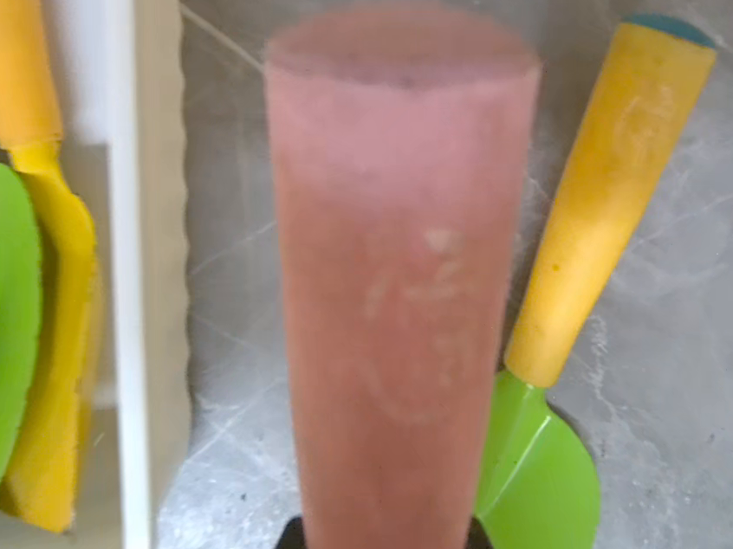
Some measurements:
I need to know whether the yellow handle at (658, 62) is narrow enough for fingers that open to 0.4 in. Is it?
No
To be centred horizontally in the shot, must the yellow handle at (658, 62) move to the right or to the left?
Left
